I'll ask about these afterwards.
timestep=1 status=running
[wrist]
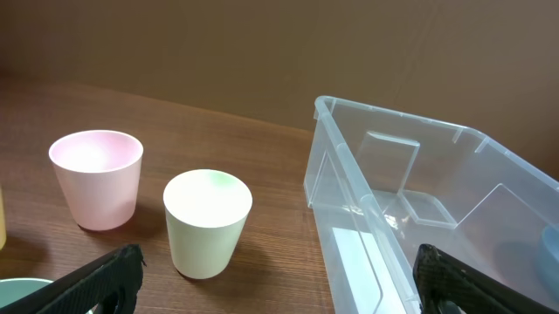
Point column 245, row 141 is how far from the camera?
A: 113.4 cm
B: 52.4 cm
B
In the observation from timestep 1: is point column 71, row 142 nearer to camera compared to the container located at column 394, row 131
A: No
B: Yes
B
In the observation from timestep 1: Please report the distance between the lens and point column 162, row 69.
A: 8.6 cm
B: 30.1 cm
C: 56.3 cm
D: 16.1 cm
C
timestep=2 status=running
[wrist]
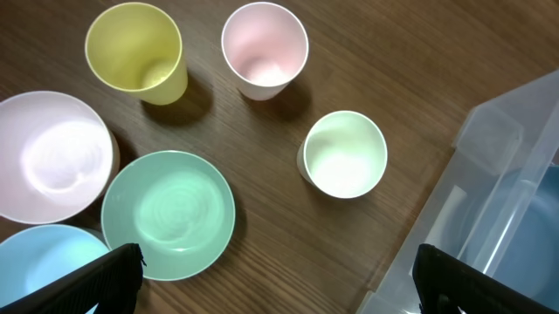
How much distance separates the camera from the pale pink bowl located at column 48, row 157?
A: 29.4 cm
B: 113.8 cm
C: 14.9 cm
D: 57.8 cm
A
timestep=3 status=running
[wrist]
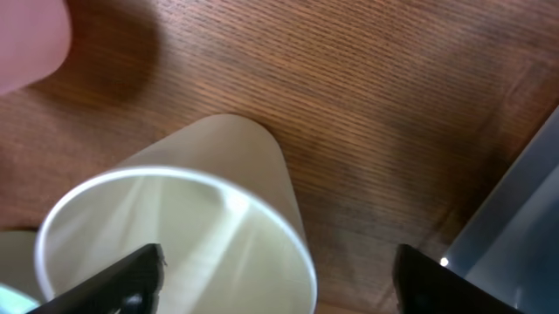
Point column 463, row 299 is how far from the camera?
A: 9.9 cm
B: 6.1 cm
B
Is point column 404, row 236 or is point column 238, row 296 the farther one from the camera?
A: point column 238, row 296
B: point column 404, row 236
B
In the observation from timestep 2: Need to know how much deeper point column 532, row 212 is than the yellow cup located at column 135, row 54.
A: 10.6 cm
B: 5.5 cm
B
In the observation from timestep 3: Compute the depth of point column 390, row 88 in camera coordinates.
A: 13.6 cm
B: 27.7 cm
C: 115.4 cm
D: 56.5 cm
A
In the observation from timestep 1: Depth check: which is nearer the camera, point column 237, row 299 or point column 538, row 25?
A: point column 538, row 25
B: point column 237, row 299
B
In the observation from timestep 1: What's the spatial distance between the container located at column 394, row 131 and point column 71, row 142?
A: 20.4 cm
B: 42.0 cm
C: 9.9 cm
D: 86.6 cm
B
